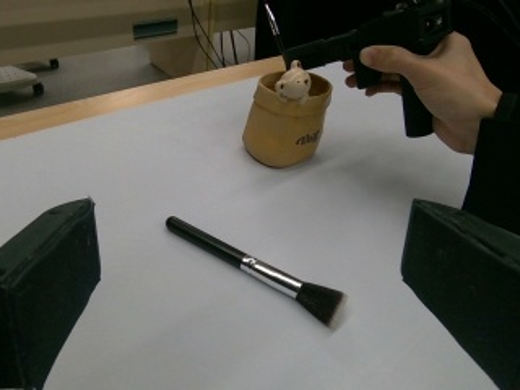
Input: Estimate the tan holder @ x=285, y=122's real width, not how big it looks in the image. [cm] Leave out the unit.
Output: 7.4
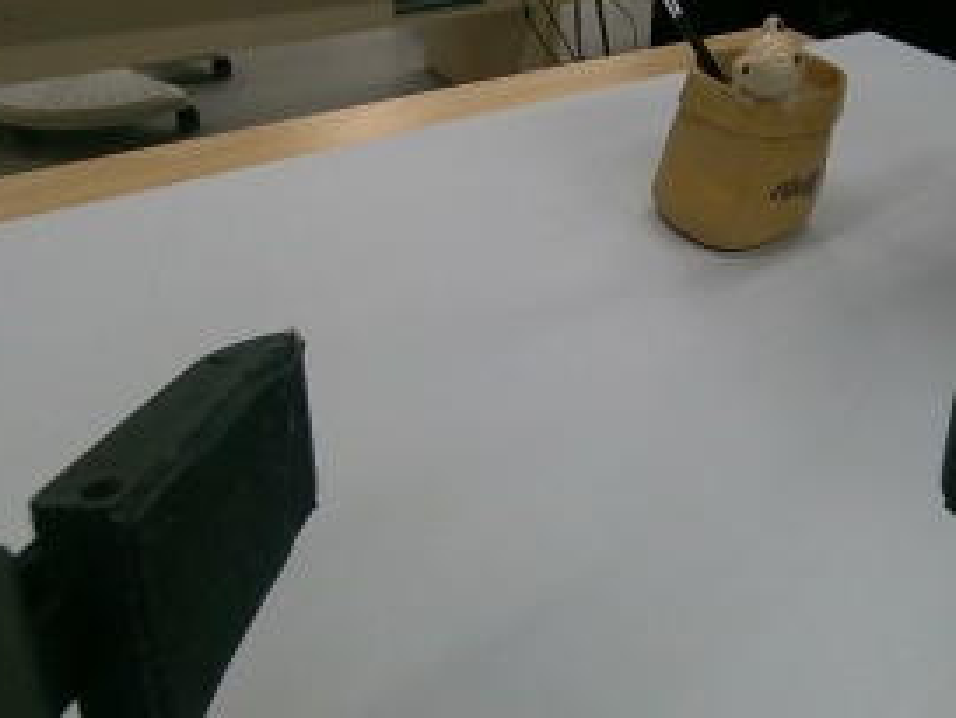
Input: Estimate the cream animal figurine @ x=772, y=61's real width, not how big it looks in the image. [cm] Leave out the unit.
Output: 2.6
